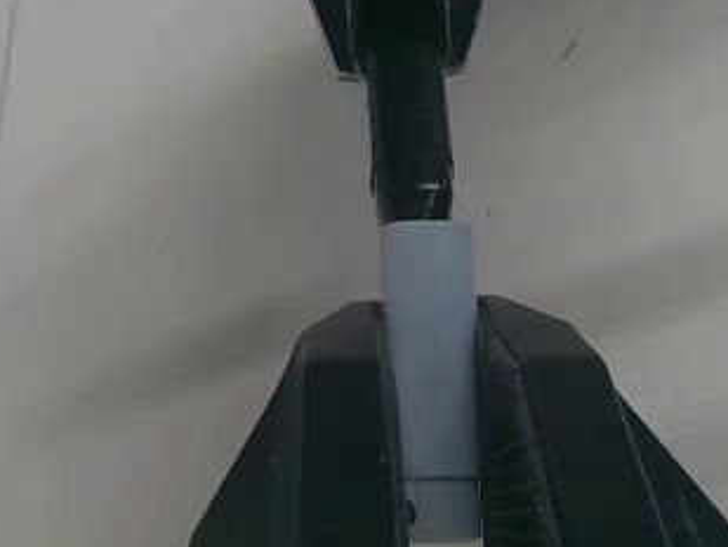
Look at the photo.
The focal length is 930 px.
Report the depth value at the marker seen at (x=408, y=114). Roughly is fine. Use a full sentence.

The distance between the lens and the marker seen at (x=408, y=114) is 10cm.

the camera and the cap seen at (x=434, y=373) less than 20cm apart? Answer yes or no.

yes

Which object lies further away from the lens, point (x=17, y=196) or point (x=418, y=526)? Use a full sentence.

Looking at point (x=17, y=196) and point (x=418, y=526), the one further back is point (x=17, y=196).

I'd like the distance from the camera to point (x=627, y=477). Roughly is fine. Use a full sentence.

The camera sees point (x=627, y=477) at a depth of 7cm.

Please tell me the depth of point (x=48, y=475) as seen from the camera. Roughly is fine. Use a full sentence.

The z-distance from the camera to point (x=48, y=475) is 22cm.

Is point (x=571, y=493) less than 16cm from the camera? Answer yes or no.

yes

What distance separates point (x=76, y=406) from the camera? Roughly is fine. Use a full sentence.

The distance between the lens and point (x=76, y=406) is 23cm.

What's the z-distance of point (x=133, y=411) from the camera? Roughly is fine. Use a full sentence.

Point (x=133, y=411) appears at a camera distance of 22cm.

